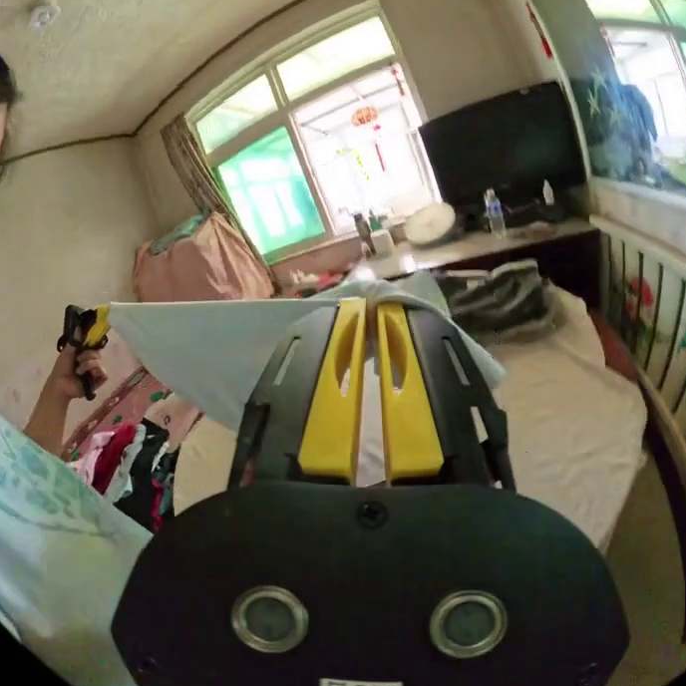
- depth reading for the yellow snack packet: Not visible
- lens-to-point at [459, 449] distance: 0.06 m
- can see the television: YES
